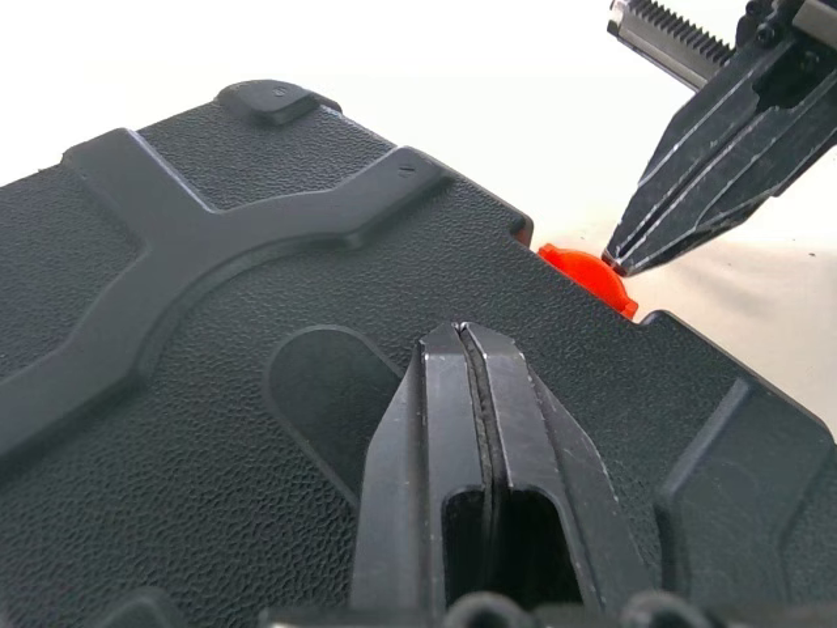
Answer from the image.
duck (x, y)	Duck not found.
the textured lid located at (196, 340) depth estimate	10 cm.
